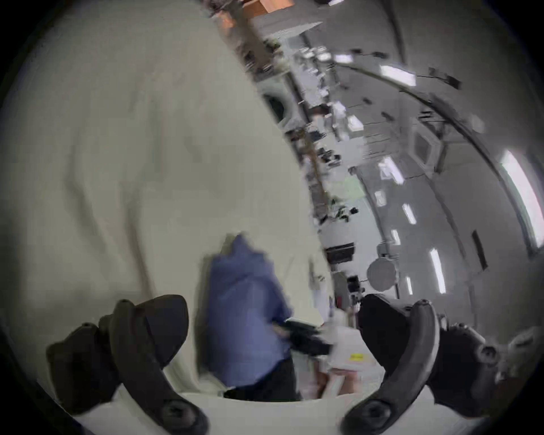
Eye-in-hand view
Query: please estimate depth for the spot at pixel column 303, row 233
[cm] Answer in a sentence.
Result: From the lens, the spot at pixel column 303, row 233 is about 71.1 cm away.
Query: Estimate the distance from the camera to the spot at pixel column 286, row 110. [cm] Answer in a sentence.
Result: The depth of the spot at pixel column 286, row 110 is 131.1 cm.
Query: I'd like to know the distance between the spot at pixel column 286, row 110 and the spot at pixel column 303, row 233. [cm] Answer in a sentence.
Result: In the real scene, the spot at pixel column 286, row 110 and the spot at pixel column 303, row 233 are separated by 123.9 cm, point to point.
